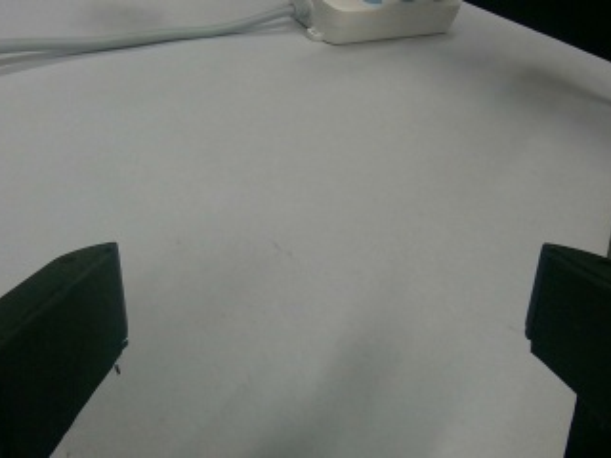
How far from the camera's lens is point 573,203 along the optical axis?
10.59 inches

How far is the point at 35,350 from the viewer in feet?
0.202

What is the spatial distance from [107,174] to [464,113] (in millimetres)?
253

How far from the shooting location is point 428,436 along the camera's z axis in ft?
0.483

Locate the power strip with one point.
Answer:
[384, 14]

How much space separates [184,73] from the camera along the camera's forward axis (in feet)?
0.860

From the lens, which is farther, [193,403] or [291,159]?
[291,159]

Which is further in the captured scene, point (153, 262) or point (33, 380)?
point (153, 262)

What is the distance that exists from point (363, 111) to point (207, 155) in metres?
0.120

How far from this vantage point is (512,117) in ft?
1.075

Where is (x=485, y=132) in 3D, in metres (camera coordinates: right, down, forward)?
(0.129, -0.069, 0.302)

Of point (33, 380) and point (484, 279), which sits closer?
point (33, 380)

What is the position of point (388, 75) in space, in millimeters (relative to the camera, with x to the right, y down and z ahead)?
(64, -120, 326)

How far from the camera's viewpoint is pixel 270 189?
211 mm

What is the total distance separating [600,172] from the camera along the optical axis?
30.3 cm

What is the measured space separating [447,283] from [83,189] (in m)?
0.173

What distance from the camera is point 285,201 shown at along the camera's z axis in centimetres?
20.8

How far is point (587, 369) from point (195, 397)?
0.111m
